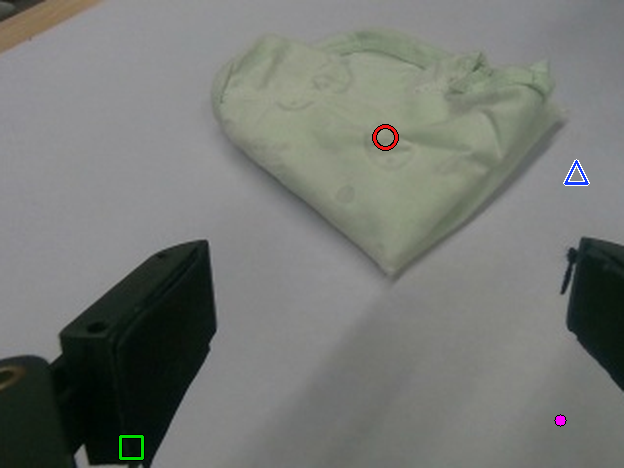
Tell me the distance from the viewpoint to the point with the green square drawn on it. 6.7 cm
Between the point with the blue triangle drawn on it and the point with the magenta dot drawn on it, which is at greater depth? the point with the blue triangle drawn on it
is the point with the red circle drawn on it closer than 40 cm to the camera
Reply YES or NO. YES
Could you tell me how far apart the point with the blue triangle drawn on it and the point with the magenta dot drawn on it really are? 10.9 cm
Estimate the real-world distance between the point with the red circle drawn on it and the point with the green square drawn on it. 14.9 cm
